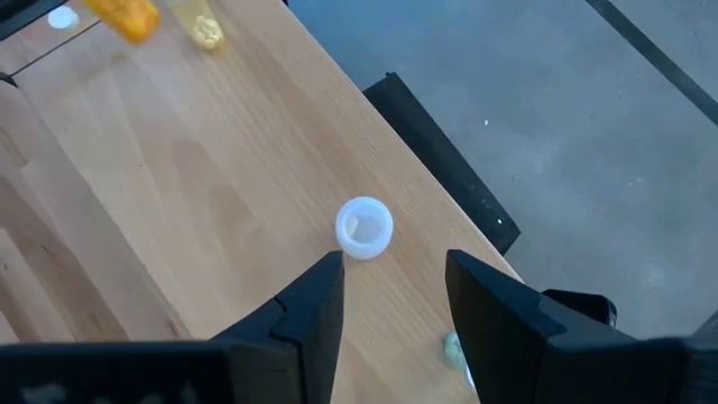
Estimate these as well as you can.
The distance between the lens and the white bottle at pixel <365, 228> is 0.195 m.
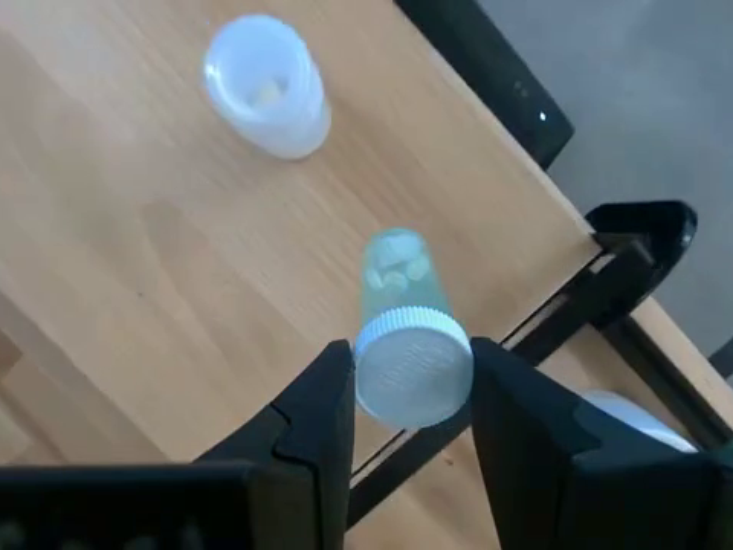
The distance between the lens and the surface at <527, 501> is 0.070 m.
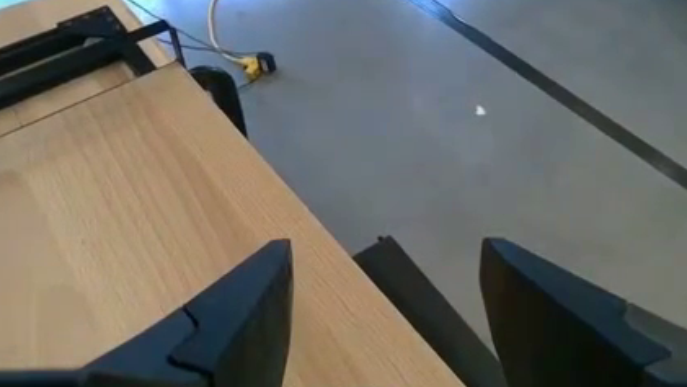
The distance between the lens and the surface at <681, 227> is 1.498 m.
